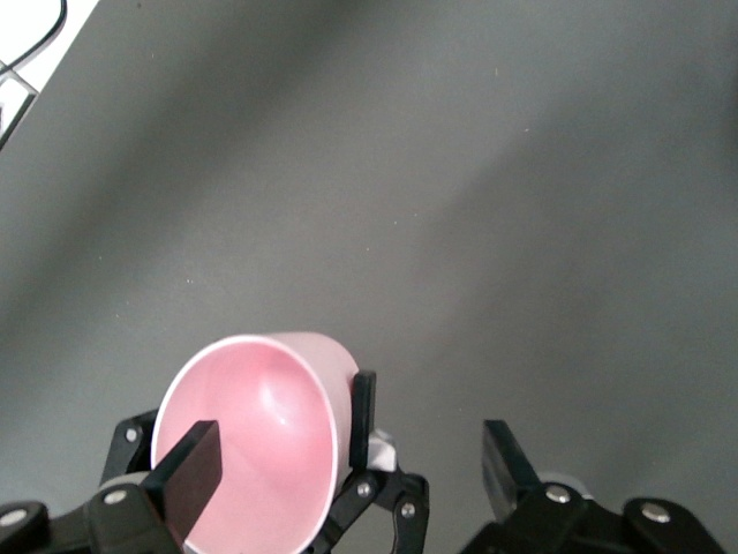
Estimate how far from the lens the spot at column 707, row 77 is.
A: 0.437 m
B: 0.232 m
A
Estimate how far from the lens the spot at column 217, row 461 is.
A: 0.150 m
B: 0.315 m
A
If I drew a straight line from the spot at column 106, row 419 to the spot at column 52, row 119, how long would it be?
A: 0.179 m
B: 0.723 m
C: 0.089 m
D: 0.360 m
D
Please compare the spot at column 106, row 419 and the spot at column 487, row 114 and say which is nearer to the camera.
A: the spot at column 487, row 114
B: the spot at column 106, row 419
A
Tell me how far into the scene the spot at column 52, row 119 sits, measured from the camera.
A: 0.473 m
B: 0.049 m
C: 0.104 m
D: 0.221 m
A
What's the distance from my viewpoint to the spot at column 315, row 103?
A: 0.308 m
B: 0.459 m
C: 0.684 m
B
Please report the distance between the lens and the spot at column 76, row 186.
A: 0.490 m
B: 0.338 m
A
